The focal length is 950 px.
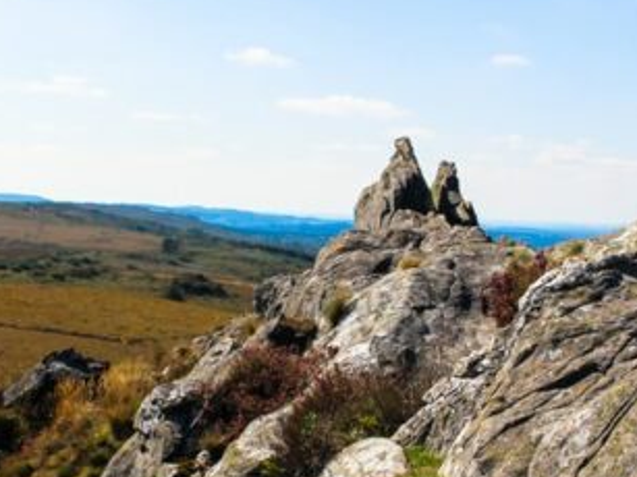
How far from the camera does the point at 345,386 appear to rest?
15043 mm

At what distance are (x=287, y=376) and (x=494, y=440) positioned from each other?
7834 mm

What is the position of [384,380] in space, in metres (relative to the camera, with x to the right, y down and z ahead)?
(1.07, 2.34, 15.28)

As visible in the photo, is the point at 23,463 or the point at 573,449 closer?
the point at 573,449

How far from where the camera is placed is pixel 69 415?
86.3ft

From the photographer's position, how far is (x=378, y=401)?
1449 centimetres

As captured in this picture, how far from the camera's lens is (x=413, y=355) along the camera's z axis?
55.6 feet

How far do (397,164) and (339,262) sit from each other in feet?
36.0

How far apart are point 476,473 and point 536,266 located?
9703 mm

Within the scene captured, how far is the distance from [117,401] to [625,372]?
61.6 feet

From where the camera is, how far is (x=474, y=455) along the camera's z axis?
10.1m

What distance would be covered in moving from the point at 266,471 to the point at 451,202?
2275 cm

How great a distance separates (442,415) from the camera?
1203 centimetres

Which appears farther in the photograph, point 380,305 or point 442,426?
point 380,305

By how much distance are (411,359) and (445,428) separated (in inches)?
200

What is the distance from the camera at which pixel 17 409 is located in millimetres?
27886

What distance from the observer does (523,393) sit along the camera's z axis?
10.8m

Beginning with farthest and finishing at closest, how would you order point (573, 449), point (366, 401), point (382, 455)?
1. point (366, 401)
2. point (382, 455)
3. point (573, 449)

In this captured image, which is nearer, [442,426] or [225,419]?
[442,426]

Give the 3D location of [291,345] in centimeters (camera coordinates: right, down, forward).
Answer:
(-60, 239, 2064)

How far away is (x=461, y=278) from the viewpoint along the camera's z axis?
1980 cm

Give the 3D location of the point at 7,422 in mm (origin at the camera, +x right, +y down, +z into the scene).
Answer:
(-9149, 5426, 27139)

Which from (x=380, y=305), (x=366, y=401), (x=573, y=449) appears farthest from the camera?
(x=380, y=305)
